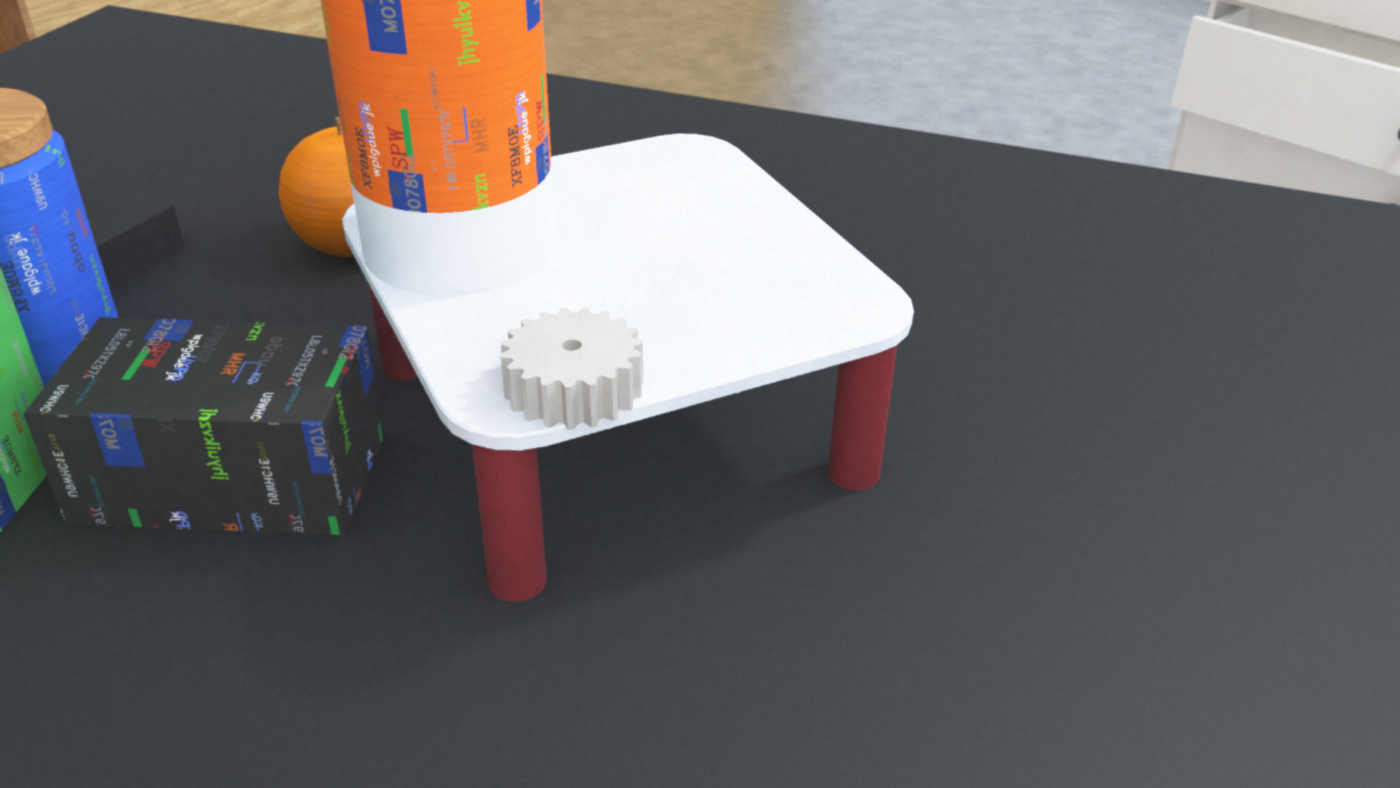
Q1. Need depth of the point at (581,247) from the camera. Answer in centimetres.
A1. 57.7 centimeters.

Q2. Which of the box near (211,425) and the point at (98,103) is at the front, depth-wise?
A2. The box near (211,425).

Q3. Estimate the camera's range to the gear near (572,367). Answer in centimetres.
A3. 46.5 centimeters.

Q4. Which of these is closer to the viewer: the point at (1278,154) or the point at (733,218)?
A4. The point at (733,218).

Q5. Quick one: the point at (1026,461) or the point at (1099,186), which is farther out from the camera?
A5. The point at (1099,186).

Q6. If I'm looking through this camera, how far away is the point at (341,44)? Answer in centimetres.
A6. 48.8 centimeters.

